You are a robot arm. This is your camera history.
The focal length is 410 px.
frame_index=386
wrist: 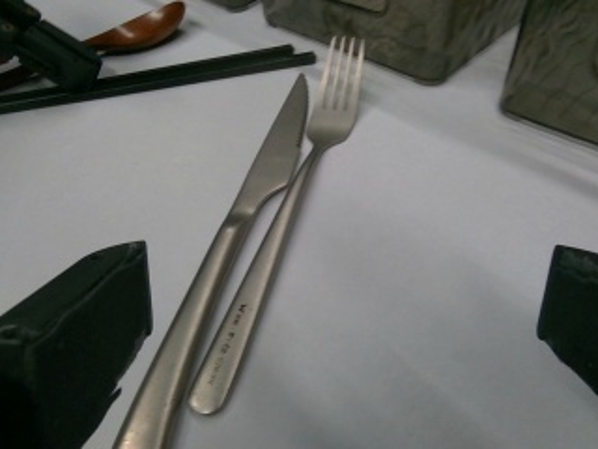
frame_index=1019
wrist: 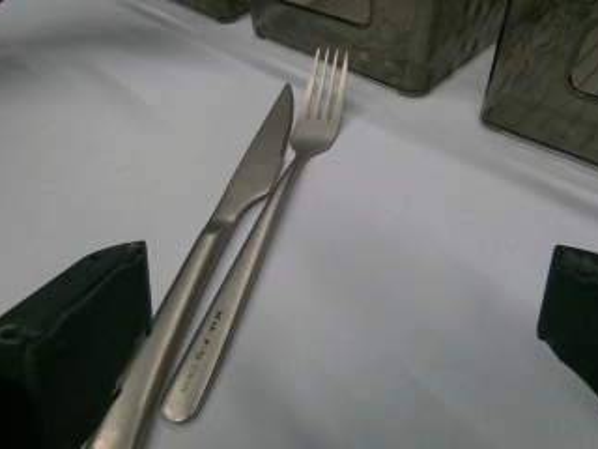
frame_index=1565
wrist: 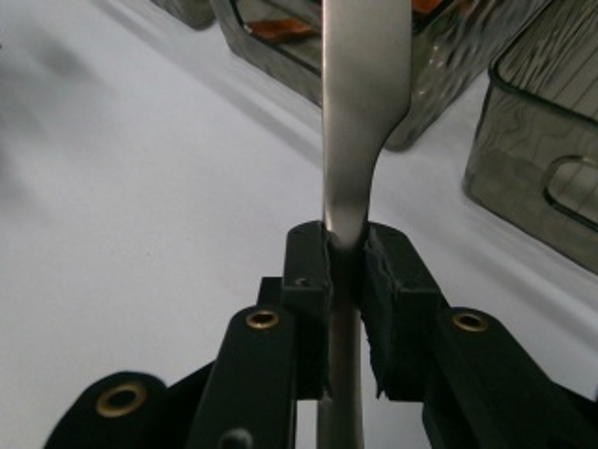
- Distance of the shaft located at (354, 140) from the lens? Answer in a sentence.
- The depth of the shaft located at (354, 140) is 4 in.
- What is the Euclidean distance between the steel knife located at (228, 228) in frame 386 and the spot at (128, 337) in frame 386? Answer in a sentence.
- The vector from the steel knife located at (228, 228) in frame 386 to the spot at (128, 337) in frame 386 has a length of 4 in.
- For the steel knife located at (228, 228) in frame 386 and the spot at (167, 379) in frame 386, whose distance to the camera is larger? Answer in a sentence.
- Measured from the camera, the farther of the steel knife located at (228, 228) in frame 386 and the spot at (167, 379) in frame 386 is the steel knife located at (228, 228) in frame 386.
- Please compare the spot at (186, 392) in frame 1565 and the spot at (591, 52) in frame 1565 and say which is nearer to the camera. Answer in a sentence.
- Depth-wise, of the spot at (186, 392) in frame 1565 and the spot at (591, 52) in frame 1565, the nearer is the spot at (186, 392) in frame 1565.
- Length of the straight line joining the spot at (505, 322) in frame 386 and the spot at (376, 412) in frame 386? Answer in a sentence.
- The actual distance between the spot at (505, 322) in frame 386 and the spot at (376, 412) in frame 386 is close to 2 in.
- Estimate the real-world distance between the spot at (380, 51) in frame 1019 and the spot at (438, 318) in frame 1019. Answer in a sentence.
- Taking depth into account, the spot at (380, 51) in frame 1019 and the spot at (438, 318) in frame 1019 are 6 in apart.
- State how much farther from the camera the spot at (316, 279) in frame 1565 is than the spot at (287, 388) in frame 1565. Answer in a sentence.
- Measured from the camera, the spot at (316, 279) in frame 1565 sits behind the spot at (287, 388) in frame 1565 by 1 in.
